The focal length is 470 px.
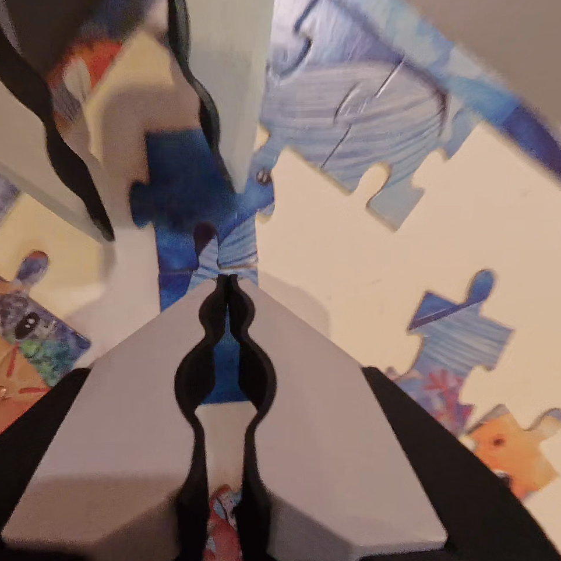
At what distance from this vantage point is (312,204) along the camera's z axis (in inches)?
6.57

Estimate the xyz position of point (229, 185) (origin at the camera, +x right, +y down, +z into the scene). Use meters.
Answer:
(-0.017, -0.028, 0.148)

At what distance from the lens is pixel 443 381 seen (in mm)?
173

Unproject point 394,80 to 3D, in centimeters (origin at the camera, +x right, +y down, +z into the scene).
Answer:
(3.6, -6.5, 17.2)

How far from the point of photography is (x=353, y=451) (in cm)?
7.6

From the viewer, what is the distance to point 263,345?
0.101m

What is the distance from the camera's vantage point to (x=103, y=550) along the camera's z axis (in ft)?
0.187

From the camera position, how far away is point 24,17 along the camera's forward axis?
15.2cm

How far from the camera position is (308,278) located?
16.6 centimetres

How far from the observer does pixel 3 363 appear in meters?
0.149

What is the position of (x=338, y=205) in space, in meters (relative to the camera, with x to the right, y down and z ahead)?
(0.018, -0.024, 0.168)

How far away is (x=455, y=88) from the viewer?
0.175m
